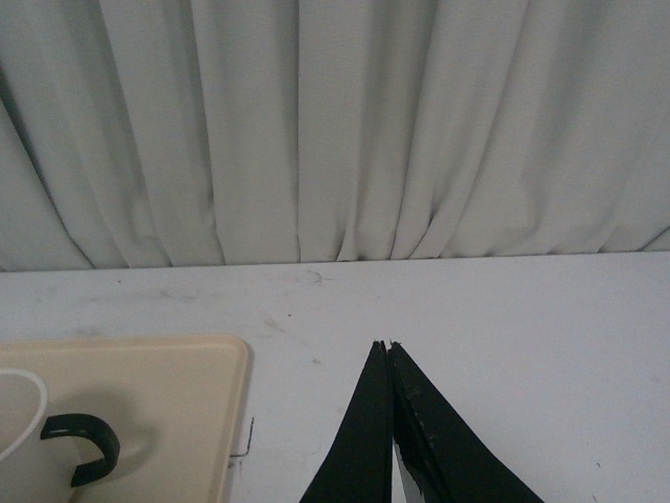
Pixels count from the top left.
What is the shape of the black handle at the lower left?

A curved, C-like shape

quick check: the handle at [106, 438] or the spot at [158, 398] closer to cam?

the handle

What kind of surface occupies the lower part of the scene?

It is a flat white surface with some faint marks and scuffs.

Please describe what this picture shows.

The picture shows a white cup with a black handle on a beige tray at the lower left of a white surface, with dark gripper fingers in the foreground and a pale, pleated curtain behind.

